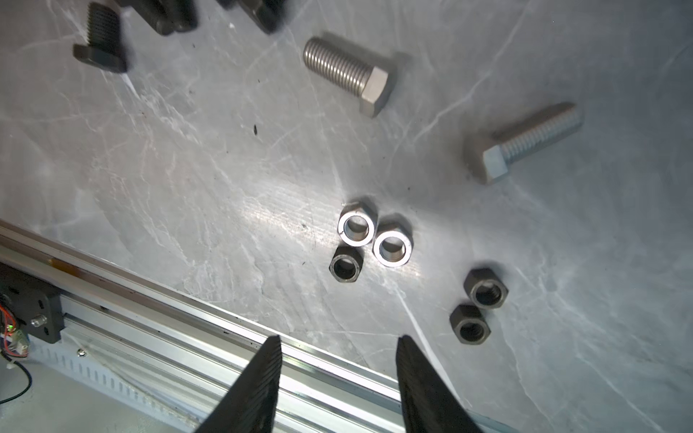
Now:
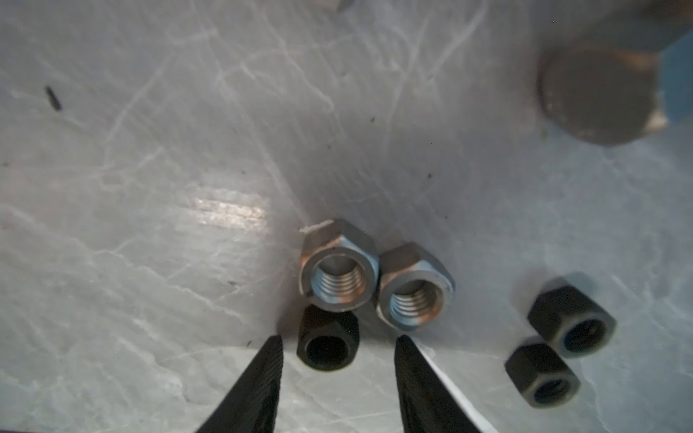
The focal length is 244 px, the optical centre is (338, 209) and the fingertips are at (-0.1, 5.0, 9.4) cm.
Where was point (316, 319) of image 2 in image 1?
[342, 250]
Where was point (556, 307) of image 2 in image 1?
[475, 276]
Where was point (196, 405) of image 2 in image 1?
[266, 297]
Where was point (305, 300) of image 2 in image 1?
[338, 239]
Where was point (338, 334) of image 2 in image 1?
[351, 261]
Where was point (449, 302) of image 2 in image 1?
[408, 253]
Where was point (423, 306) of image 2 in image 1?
[396, 257]
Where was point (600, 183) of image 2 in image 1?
[501, 209]
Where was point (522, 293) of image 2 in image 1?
[459, 267]
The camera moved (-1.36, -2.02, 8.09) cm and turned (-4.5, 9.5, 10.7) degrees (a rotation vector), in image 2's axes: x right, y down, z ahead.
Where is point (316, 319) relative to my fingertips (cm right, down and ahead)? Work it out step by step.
In image 1: (342, 250)
Lens distortion: small
Corrected for the turn = (342, 250) rotated by (4.5, -9.5, -10.7) degrees = (307, 233)
Shift in y = 233 − 319 = -86 px
Pixels from centre = 233 − 209 = 24 px
Depth = (focal length × move down − pixels from centre × move ahead) / shift = (244 × (-2.02) − 24 × 8.09) / (-86) = (-492.88 − 194.16) / (-86) = -687.04 / (-86) = 8.0 cm
Right of the camera ≈ -0.7 cm
Down from the camera ≈ 3.4 cm
From the fingertips = (right, down, depth) − fingertips = (-0.7, 3.4, 8.0) − (-0.1, 5.0, 9.4) = (-0.6, -1.6, -1.4) cm
Is that point where the fingertips would close? no
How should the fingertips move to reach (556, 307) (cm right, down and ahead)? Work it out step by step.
In image 1: (475, 276)
Lens distortion: small
Corrected for the turn = (475, 276) rotated by (4.5, -9.5, -10.7) degrees = (432, 231)
Shift in x = 432 − 556 = -124 px
Pixels from centre = 432 − 338 = 94 px
Depth = (focal length × move right − pixels from centre × move ahead) / shift = (244 × (-1.36) − 94 × 8.09) / (-124) = (-331.84 − 760.46) / (-124) = -1092.3 / (-124) = 8.8 cm
Right of the camera ≈ 7.9 cm
Down from the camera ≈ 3.3 cm
From the fingertips = (right, down, depth) − fingertips = (7.9, 3.3, 8.8) − (-0.1, 5.0, 9.4) = (8.0, -1.7, -0.6) cm
Is that point where the fingertips would close? no
